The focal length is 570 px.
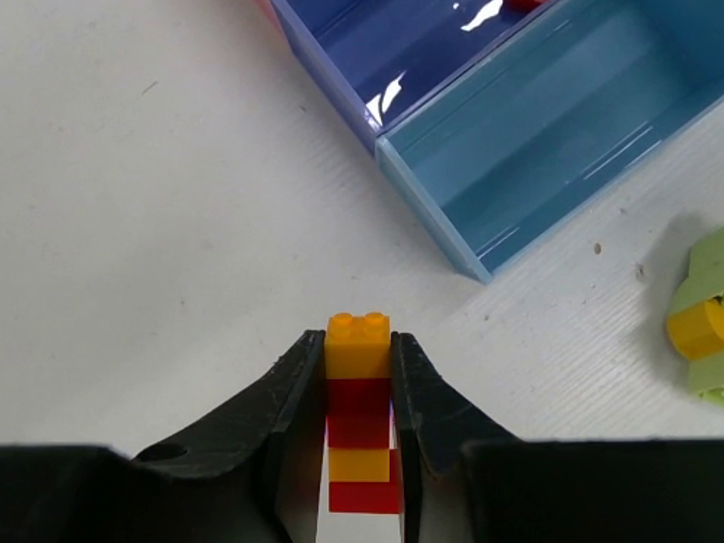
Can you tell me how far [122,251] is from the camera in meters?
0.306

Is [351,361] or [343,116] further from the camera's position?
[343,116]

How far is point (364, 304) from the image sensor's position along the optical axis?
0.305 meters

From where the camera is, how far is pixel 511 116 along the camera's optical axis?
0.296 m

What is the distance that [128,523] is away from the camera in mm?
32

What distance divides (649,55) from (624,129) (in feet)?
0.134

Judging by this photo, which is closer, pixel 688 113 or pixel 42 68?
pixel 688 113

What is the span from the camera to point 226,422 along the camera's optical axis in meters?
0.088

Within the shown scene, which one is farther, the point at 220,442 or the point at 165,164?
the point at 165,164

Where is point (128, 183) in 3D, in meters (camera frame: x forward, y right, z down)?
(0.304, -0.124, -0.047)

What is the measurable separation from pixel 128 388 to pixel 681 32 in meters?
0.341

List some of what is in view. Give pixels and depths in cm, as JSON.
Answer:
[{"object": "light blue bin", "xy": [592, 115], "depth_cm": 29.6}]

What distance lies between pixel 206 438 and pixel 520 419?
0.256 metres

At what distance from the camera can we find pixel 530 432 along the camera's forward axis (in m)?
0.305

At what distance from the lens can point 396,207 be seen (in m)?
0.303

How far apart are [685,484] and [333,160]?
0.282 meters

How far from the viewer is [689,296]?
0.286 m

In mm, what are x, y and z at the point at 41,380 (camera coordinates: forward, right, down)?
(309, -174, 59)
